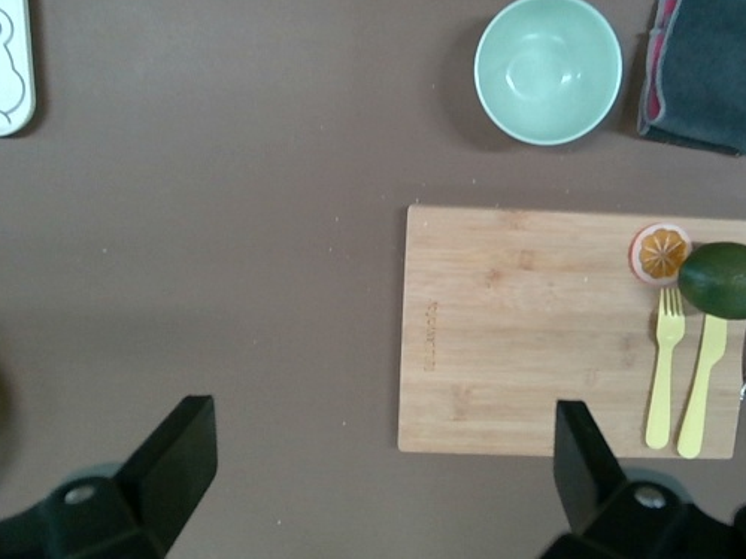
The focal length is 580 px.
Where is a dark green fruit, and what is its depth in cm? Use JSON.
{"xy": [728, 279], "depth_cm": 47.3}
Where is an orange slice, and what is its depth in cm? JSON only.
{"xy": [661, 245], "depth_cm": 52.1}
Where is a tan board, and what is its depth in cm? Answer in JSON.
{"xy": [530, 313], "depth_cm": 53.1}
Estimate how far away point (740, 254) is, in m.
0.481
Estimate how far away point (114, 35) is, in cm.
50.2
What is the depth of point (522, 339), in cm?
53.5
